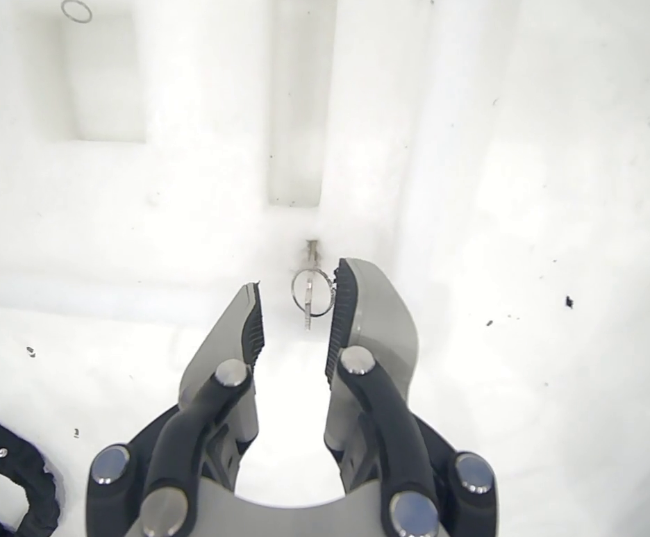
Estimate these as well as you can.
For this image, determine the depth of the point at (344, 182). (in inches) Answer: Looks like 5.5 inches.
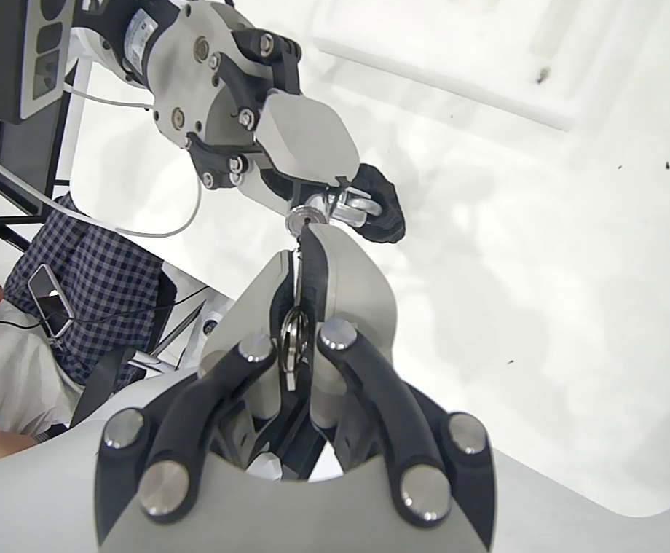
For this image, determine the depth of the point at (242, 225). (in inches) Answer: Looks like 19.6 inches.
